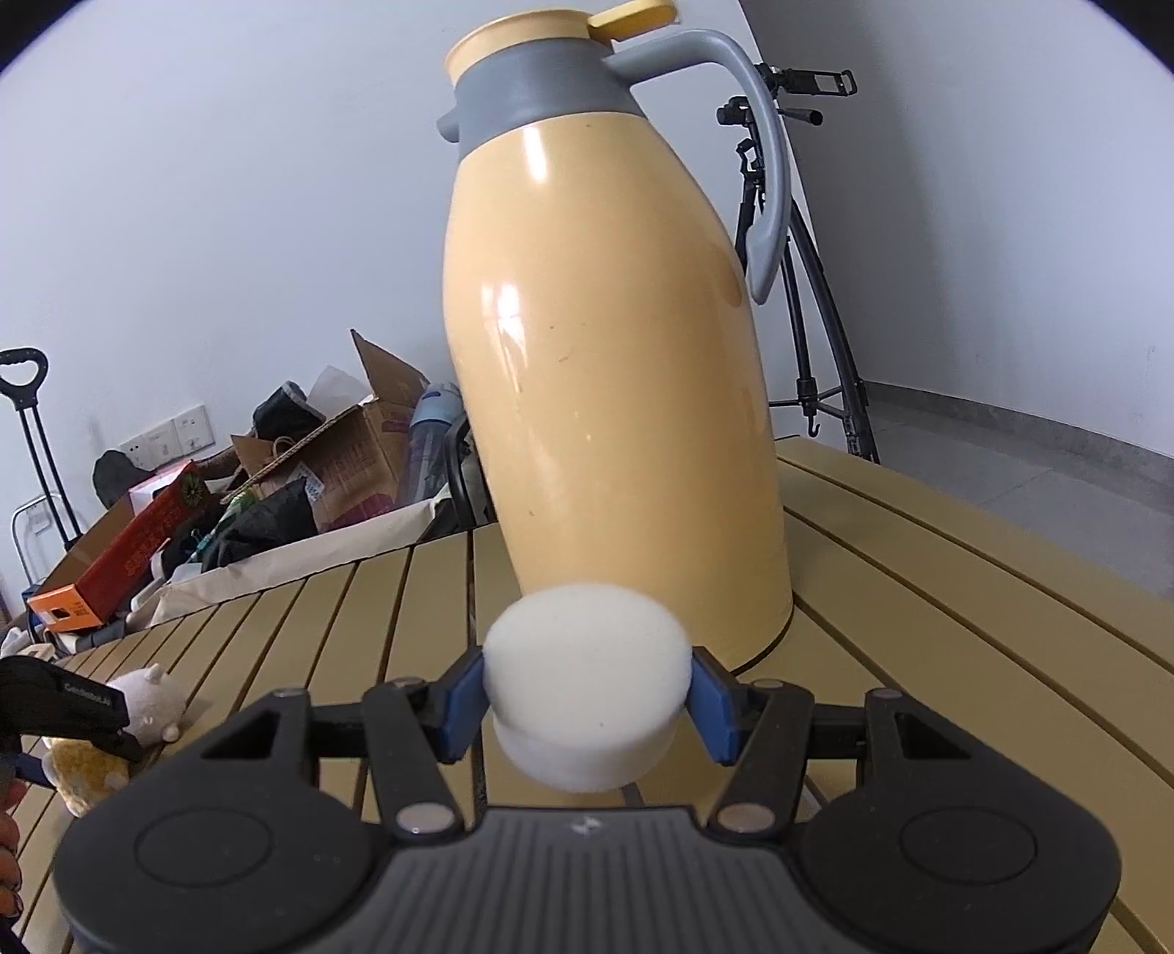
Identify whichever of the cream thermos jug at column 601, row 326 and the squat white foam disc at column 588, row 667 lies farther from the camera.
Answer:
The cream thermos jug is further away.
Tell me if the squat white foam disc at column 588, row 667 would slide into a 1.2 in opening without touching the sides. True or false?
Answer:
False
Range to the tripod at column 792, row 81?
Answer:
That's 0.665 m.
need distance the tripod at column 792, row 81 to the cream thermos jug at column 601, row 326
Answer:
Estimated: 0.931 m.
